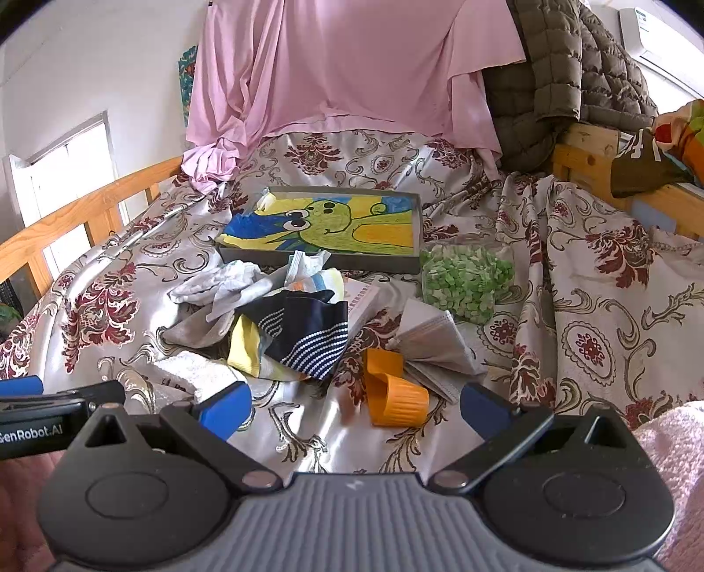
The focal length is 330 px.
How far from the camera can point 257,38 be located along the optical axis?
2.913 ft

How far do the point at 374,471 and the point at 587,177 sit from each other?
733 millimetres

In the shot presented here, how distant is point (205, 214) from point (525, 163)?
820 millimetres

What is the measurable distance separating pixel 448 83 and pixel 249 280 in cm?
84.5

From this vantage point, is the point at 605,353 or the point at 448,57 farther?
the point at 448,57

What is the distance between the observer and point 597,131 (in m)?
0.524

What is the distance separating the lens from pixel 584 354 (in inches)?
10.74

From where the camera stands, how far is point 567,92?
1.691 ft

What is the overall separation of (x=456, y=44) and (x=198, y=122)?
98.2 cm

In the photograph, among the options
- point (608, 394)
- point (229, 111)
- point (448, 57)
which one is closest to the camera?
point (608, 394)

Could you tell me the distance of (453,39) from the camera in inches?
30.51

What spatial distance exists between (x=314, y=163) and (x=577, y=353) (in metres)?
0.736

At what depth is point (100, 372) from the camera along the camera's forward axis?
10.58 inches

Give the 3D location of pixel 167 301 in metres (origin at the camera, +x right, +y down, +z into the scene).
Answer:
(-0.251, -0.007, 0.383)

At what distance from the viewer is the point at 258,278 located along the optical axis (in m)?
0.415

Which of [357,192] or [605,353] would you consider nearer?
[605,353]

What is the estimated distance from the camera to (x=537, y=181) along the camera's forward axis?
0.641m

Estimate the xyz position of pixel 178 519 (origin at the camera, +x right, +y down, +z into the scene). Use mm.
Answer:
(-30, 36, 40)

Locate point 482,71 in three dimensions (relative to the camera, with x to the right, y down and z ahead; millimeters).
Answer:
(360, -672, 707)

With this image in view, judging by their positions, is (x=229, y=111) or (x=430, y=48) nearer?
(x=430, y=48)

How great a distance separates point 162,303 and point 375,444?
0.317 m

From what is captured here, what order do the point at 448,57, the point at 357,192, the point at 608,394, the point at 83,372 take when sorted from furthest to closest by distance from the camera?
the point at 448,57
the point at 357,192
the point at 83,372
the point at 608,394

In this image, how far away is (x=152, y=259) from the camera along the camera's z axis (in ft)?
1.457
